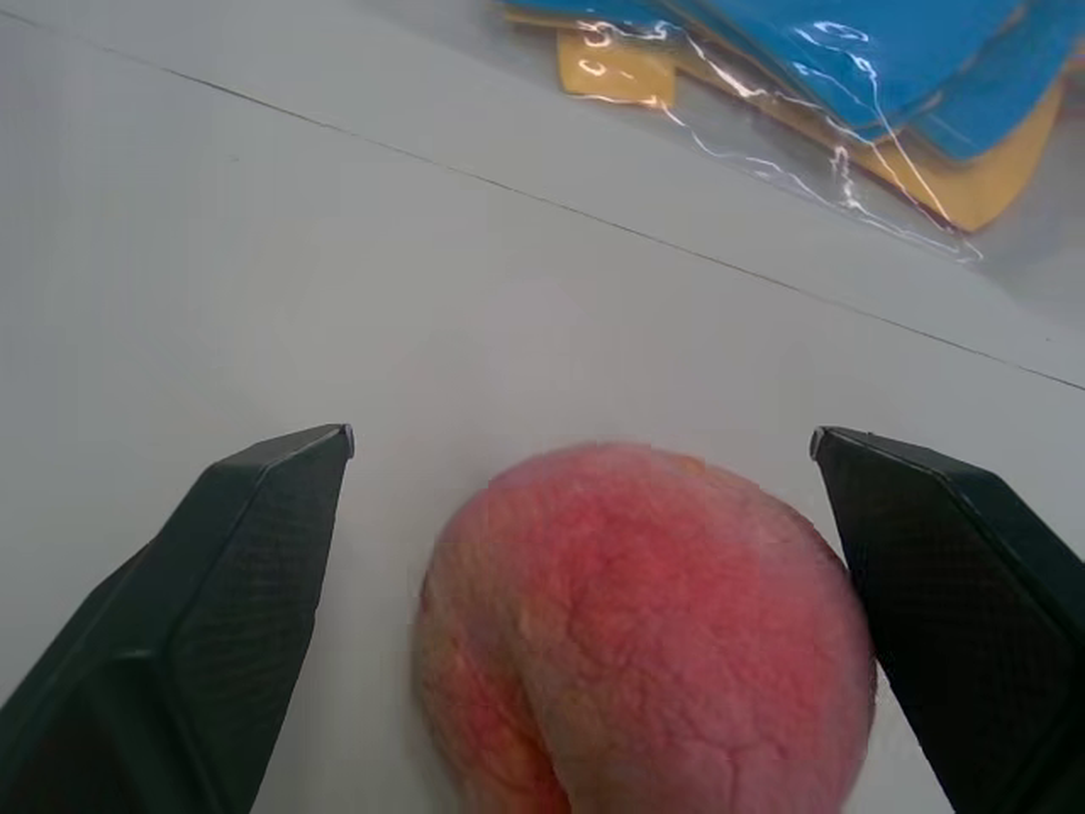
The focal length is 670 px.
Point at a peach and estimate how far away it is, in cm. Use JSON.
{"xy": [641, 640], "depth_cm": 6.6}
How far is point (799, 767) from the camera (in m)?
0.064
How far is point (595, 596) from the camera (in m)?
0.070
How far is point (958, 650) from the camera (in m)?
0.065
